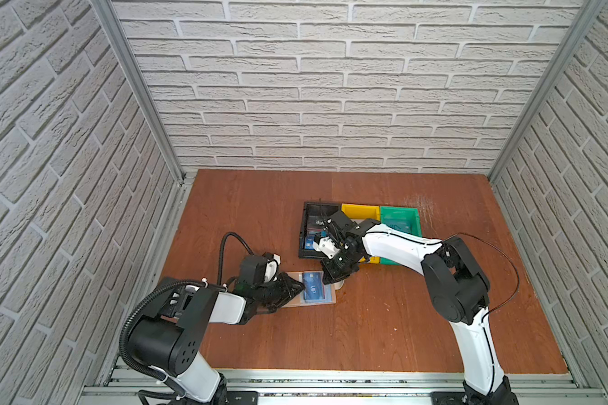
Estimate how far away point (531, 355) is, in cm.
84.9
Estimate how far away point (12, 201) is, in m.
0.577
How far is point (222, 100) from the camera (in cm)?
104.2
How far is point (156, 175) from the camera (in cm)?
112.0
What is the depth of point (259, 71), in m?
0.973
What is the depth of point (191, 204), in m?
1.157
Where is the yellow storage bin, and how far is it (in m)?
(368, 212), 1.043 m
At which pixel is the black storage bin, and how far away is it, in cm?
(314, 215), 109.6 cm
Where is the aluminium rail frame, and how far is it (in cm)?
(137, 399), 69.0 cm
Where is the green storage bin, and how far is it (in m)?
(404, 218), 1.186 m
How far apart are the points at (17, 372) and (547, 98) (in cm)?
144.8
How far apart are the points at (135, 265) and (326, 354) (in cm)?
62.7
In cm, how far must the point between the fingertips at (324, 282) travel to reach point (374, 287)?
14.7
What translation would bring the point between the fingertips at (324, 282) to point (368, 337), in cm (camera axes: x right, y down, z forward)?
11.7, 12.5, -9.0
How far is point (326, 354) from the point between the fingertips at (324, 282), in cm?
19.6
